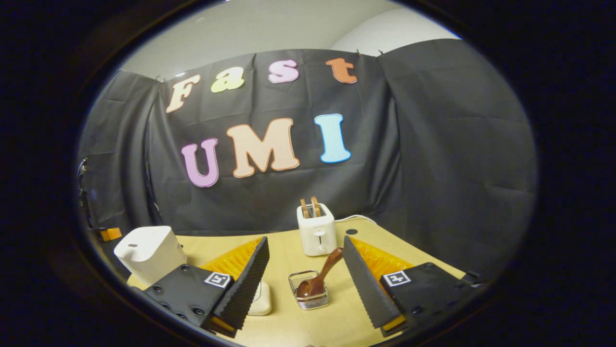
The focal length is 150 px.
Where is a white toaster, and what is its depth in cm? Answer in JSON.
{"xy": [317, 232], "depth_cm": 50.1}
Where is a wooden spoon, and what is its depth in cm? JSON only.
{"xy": [311, 287], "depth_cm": 26.8}
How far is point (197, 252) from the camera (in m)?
0.51
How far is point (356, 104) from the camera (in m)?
0.87
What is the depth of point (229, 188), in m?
0.83
